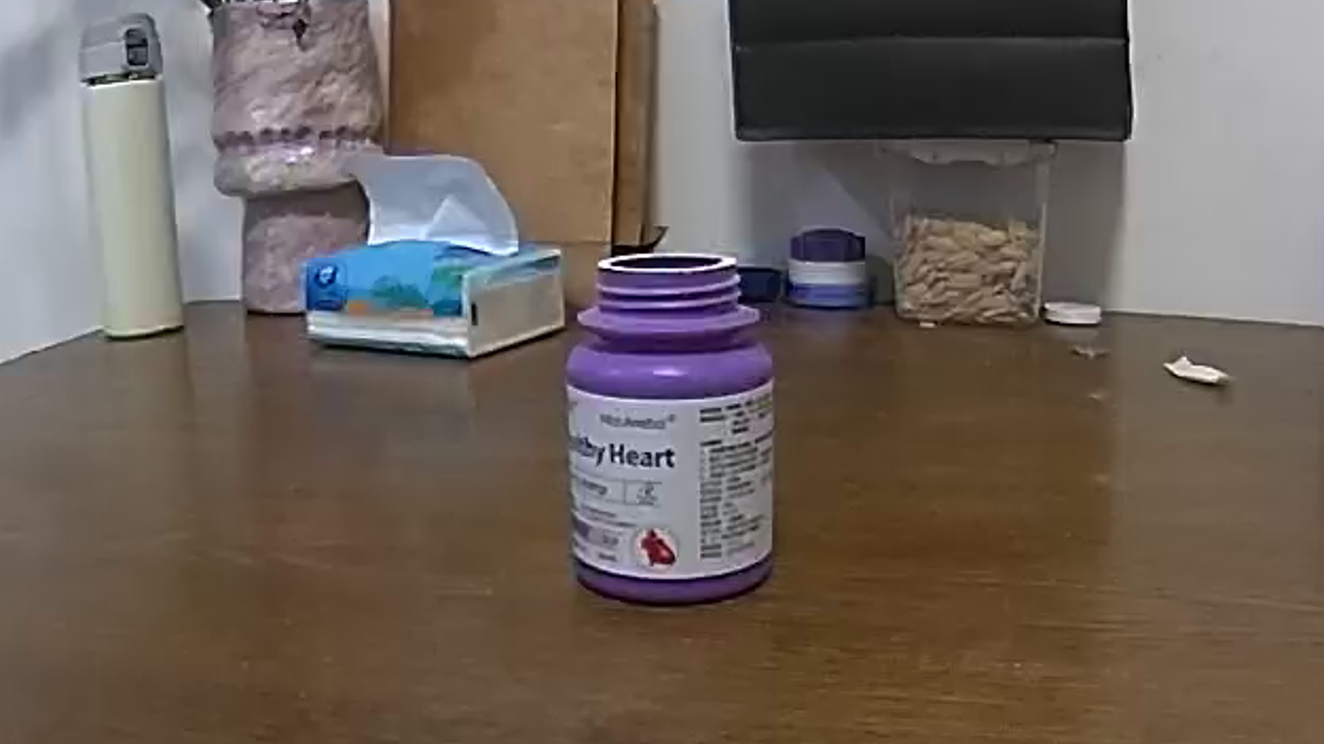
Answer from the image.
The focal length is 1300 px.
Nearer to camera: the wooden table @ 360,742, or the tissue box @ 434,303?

wooden table

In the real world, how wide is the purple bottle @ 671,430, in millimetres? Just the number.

61

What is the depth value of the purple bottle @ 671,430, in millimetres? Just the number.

365

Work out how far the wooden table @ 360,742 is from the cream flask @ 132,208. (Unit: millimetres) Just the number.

667

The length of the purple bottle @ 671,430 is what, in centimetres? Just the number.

10.2

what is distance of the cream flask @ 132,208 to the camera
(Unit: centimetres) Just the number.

86.7

